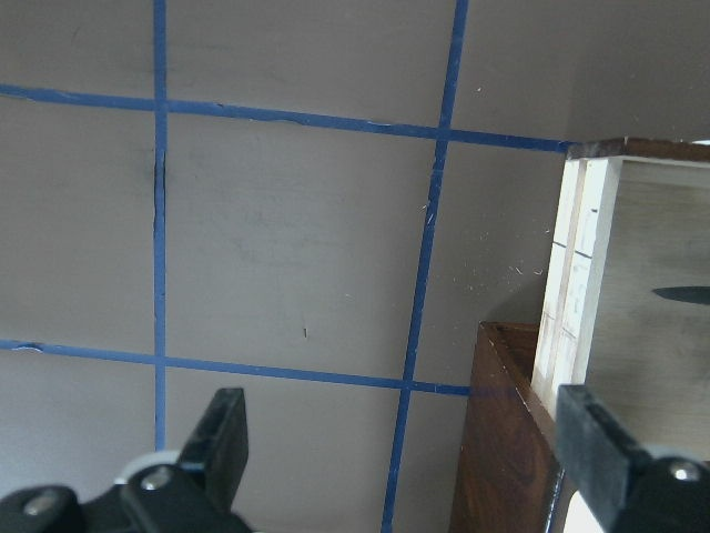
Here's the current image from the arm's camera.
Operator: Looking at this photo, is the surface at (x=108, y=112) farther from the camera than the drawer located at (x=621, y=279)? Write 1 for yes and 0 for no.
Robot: 1
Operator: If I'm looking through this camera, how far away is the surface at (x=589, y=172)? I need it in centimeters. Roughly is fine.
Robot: 30 cm
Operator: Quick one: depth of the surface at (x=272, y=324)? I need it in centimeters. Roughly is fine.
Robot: 48 cm
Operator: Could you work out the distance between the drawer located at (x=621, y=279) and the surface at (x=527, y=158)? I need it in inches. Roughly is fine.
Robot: 6 in
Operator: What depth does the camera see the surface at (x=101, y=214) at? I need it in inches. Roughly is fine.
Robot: 18 in
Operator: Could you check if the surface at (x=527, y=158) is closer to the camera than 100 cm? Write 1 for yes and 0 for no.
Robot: 1
